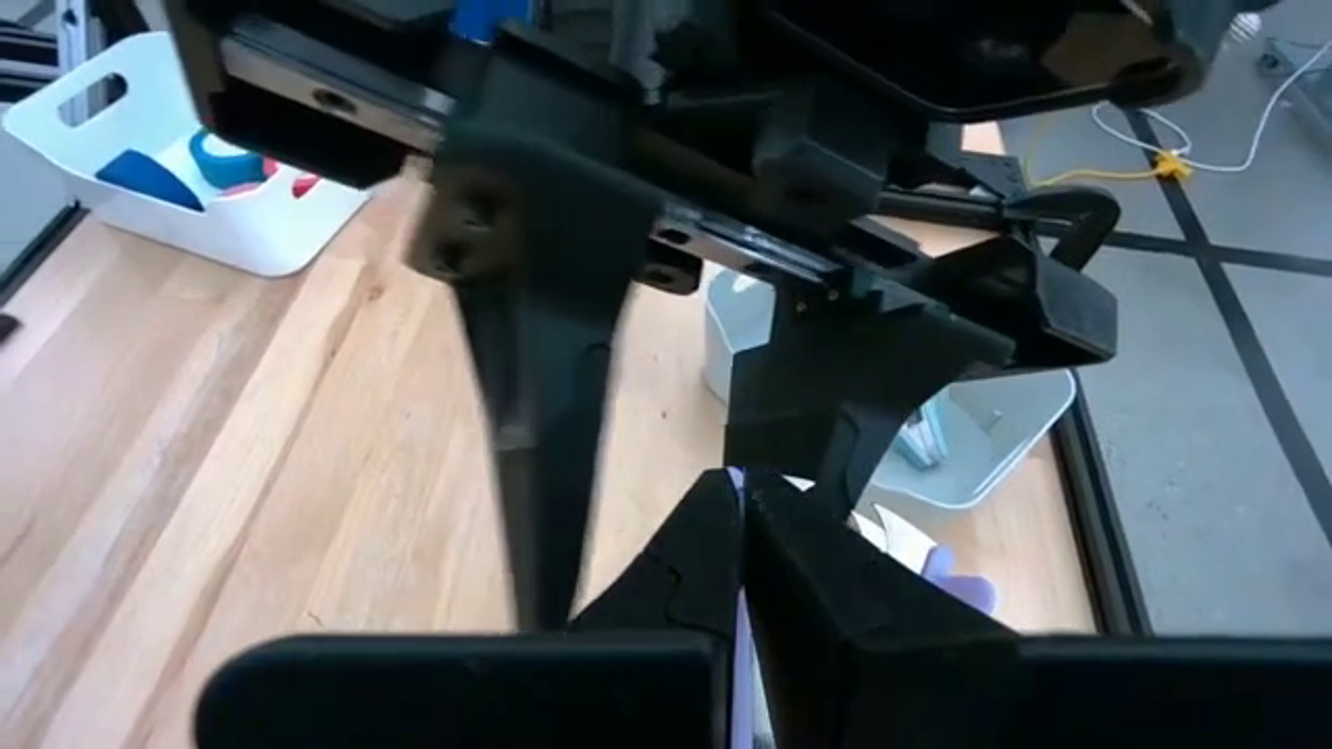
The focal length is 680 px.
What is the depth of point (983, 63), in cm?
10.5
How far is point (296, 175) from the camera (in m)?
0.450
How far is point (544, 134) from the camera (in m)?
0.099
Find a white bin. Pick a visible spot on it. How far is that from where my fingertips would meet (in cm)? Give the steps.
Where the fingertips would meet: pixel (734, 494), depth: about 10.9 cm
White bin: pixel (261, 229), depth: about 44.9 cm
Forward = object depth - fingertip depth = 44.9 - 10.9 = 34.0 cm
Right of the fingertips: about -28.4 cm
Down from the fingertips: about -11.9 cm
Straight-line distance = sqrt(forward^2 + right^2 + down^2) = sqrt(34.0^2 + (-28.4)^2 + (-11.9)^2) = 45.9 cm
